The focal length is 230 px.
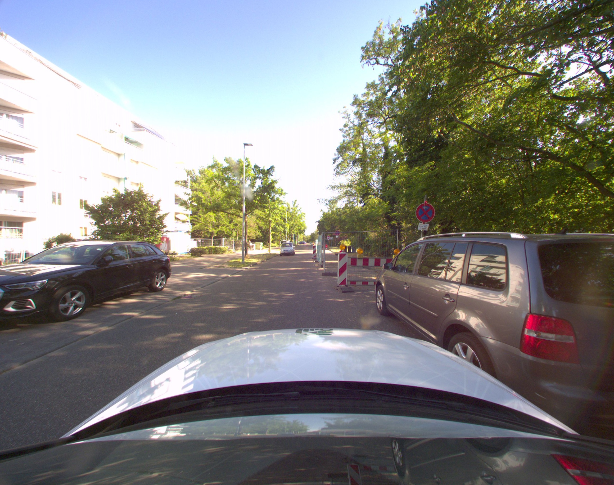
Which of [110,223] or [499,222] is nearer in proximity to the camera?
[499,222]

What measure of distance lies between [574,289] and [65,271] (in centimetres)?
760

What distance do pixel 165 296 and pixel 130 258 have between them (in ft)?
4.57

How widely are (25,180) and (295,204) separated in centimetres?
6486

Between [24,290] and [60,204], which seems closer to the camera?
[24,290]

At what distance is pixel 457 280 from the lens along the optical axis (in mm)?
2505

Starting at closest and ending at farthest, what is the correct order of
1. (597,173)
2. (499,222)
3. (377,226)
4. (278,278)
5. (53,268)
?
(53,268) < (597,173) < (499,222) < (278,278) < (377,226)

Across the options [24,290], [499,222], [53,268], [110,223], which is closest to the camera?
[24,290]

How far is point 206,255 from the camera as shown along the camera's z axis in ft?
80.5

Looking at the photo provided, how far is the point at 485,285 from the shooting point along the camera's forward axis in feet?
7.00

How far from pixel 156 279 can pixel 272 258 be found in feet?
51.8

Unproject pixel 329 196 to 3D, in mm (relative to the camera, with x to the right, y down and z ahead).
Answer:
(2298, -5623, 29322)

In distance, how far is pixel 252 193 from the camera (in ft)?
75.2

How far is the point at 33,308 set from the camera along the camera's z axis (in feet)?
13.3

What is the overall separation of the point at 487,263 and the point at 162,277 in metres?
8.50

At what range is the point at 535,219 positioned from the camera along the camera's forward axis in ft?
20.1

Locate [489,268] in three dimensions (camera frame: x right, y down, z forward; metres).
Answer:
(1.67, 0.25, 2.15)

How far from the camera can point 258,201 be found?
67.8 ft

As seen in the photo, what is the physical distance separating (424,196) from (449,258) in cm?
654

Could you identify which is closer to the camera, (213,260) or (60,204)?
(213,260)

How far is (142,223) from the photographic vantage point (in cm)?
1550

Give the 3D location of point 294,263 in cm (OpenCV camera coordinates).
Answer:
(-121, 159, 1661)

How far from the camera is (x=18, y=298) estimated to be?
4.03 m
